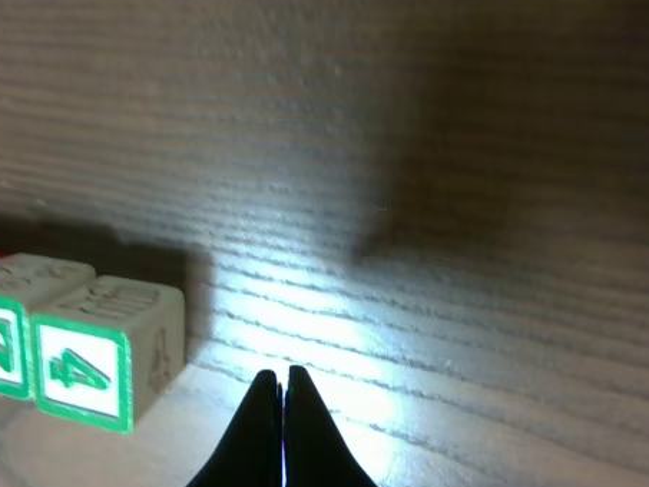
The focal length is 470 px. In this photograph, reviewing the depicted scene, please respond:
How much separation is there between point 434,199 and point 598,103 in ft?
0.128

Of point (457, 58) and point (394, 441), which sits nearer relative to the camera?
point (457, 58)

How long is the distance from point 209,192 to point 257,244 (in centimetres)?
1.9

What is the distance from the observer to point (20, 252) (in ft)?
0.466

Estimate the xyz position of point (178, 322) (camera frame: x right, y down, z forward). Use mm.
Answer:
(-42, 23, 131)

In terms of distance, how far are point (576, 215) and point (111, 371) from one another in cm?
11.7

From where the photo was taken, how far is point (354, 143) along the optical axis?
0.116 metres

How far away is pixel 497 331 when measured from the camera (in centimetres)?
12.3

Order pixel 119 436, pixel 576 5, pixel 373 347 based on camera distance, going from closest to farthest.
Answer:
pixel 576 5 → pixel 373 347 → pixel 119 436

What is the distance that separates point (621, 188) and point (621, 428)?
0.199 feet

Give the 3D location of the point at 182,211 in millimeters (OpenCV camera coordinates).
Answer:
(-40, -9, 129)

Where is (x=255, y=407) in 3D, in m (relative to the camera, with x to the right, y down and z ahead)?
(-0.011, 0.026, 0.074)

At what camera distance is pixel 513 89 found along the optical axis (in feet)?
0.355

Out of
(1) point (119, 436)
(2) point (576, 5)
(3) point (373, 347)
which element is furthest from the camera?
(1) point (119, 436)

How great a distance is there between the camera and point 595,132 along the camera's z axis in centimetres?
10.8

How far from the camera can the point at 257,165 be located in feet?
0.399

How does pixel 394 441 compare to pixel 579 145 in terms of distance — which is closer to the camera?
pixel 579 145

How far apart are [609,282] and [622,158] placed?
29 millimetres

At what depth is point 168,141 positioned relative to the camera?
12.4 cm

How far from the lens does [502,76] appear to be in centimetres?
10.8

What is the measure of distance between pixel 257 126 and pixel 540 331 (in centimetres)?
8.8

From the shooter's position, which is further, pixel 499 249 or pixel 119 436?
pixel 119 436

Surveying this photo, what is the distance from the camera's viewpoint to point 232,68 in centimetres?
11.6
